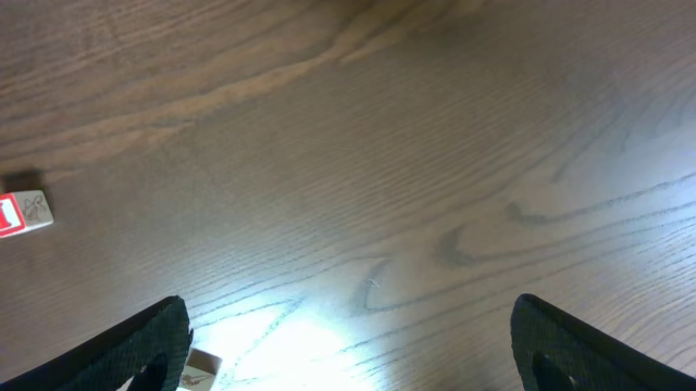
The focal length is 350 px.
For alignment with the block @ (x=25, y=211), would you move the gripper left or right?
A. right B. left
-> B. left
Tell me the along-axis distance from the gripper's tips to the block @ (x=25, y=211).
A. 36.1 centimeters B. 16.7 centimeters C. 78.2 centimeters
-> B. 16.7 centimeters
